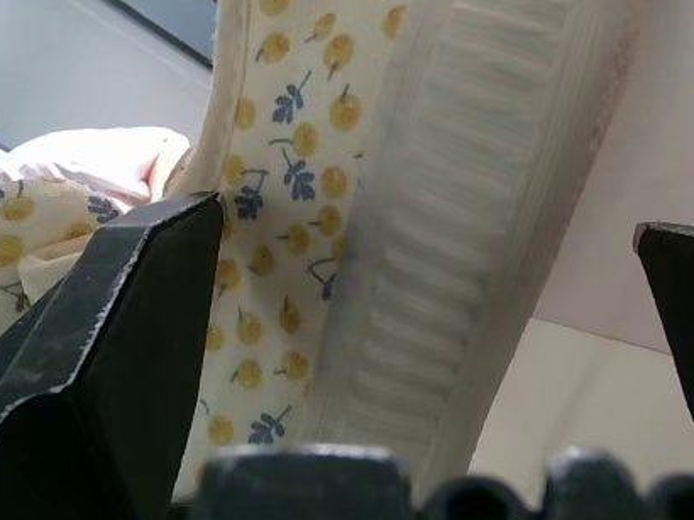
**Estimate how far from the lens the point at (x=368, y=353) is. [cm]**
Somewhere near 10.1 centimeters.

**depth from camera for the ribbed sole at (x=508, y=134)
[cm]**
It's about 9.0 centimeters away.

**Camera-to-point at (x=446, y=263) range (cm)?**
It's 9.4 centimeters away.

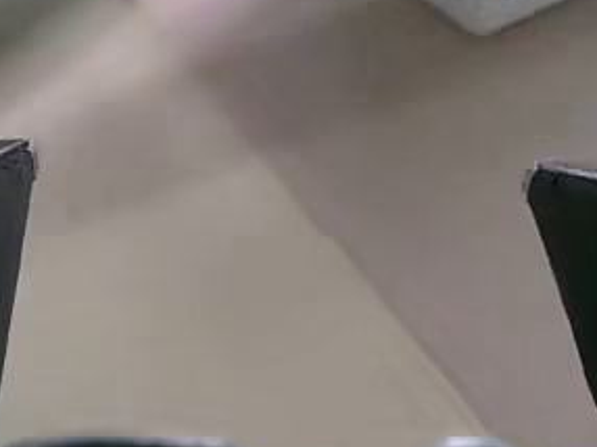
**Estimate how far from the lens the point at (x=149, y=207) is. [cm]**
Somewhere near 34.2 centimeters.

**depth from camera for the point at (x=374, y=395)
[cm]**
It's about 27.0 centimeters away.

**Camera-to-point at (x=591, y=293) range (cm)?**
It's 9.5 centimeters away.

